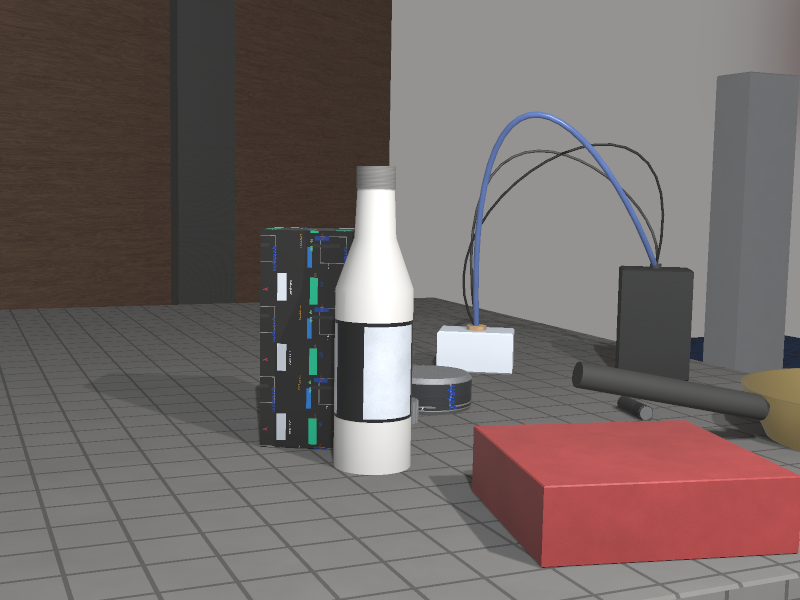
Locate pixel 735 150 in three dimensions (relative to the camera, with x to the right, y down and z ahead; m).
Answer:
(1.072, -0.478, 3.336)

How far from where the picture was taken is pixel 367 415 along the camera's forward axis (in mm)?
780

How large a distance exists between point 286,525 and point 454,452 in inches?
8.87

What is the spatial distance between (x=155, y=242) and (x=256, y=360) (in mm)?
2872

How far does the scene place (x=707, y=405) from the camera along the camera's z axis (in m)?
0.875

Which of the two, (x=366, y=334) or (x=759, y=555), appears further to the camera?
(x=366, y=334)

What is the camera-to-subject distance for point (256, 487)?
2.453 feet

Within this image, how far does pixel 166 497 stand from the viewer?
0.720 m

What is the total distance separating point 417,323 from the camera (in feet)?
5.470

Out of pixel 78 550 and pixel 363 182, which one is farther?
pixel 363 182

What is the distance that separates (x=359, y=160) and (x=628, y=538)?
5.030 m

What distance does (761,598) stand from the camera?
586mm

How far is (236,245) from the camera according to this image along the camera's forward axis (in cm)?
454.5

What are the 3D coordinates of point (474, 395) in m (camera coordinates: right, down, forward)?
(0.078, 0.100, 1.095)

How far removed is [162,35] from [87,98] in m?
0.501

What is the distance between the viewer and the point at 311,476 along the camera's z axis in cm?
77.8
